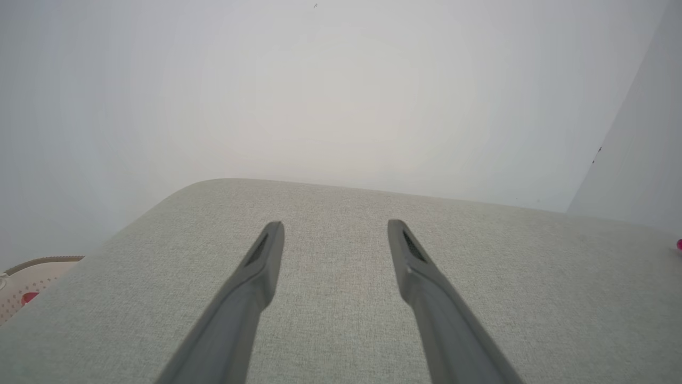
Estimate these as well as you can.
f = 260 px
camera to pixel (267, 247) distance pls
8.8 cm.
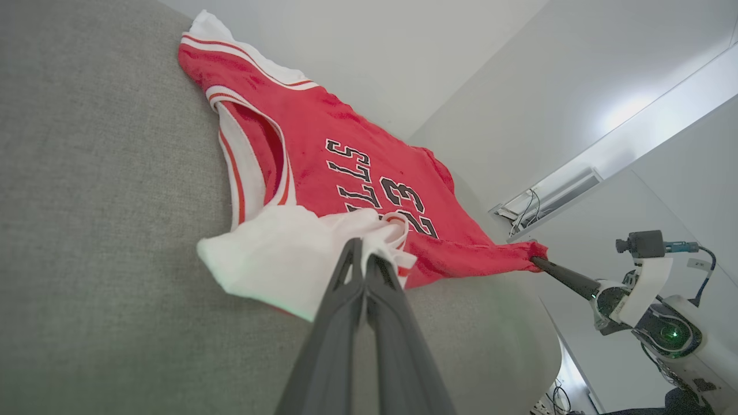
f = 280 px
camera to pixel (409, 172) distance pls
42.5 cm.
